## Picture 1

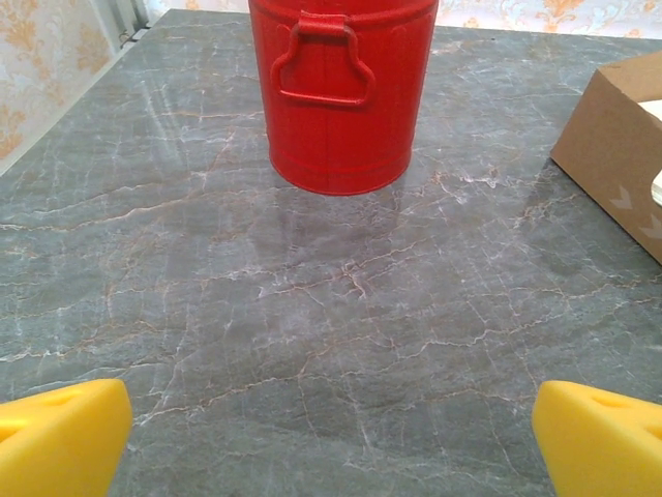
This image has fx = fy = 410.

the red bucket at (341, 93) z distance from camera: 7.3 inches
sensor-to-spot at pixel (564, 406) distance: 3.3 inches
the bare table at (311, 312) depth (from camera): 7.4 inches
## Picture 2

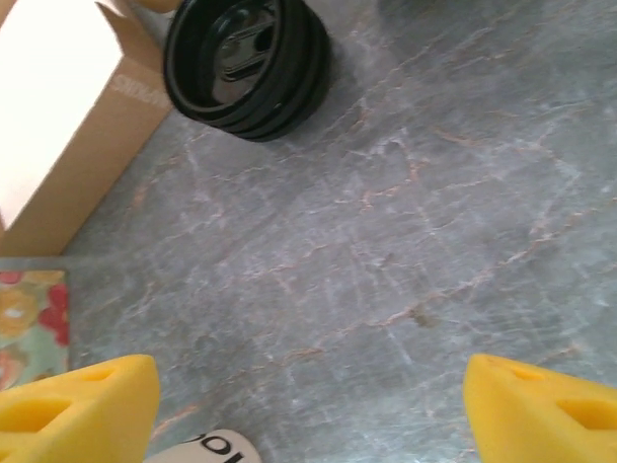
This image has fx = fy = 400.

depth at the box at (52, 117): 13.0 inches
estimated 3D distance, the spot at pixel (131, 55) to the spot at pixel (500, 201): 9.7 inches
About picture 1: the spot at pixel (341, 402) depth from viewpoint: 6.4 inches
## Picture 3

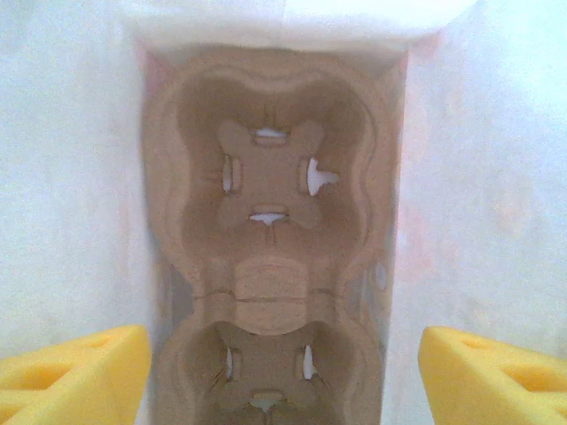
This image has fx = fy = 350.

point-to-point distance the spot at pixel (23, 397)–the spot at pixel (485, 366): 3.4 inches
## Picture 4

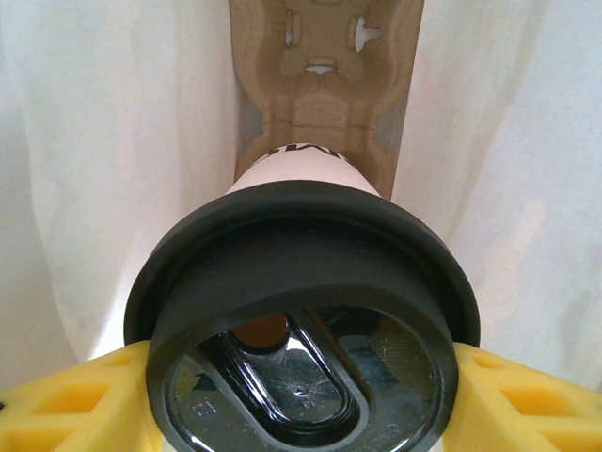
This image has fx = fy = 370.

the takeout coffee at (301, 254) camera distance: 2.8 inches
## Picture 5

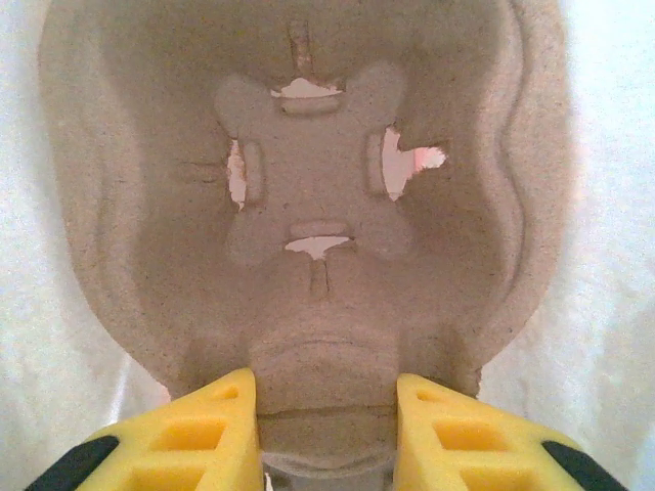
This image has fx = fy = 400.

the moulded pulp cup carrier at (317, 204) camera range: 4.8 inches
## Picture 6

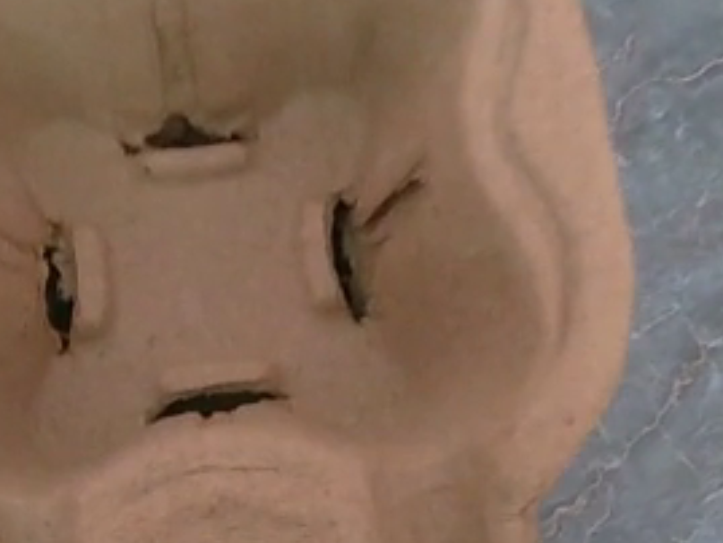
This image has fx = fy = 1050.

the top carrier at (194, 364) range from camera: 6.4 inches
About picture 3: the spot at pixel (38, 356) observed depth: 2.9 inches
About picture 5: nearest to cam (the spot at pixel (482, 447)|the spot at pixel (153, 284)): the spot at pixel (482, 447)
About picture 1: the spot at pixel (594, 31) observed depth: 14.7 inches
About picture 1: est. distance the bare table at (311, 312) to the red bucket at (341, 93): 4.0 inches
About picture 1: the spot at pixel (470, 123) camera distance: 11.1 inches
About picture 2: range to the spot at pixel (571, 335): 7.3 inches
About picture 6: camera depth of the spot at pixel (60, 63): 6.0 inches
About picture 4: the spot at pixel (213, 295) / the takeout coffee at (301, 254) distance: 0.7 inches
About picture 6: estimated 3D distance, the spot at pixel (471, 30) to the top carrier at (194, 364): 2.5 inches
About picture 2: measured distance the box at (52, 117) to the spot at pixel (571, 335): 15.7 inches
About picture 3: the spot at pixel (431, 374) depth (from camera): 3.4 inches
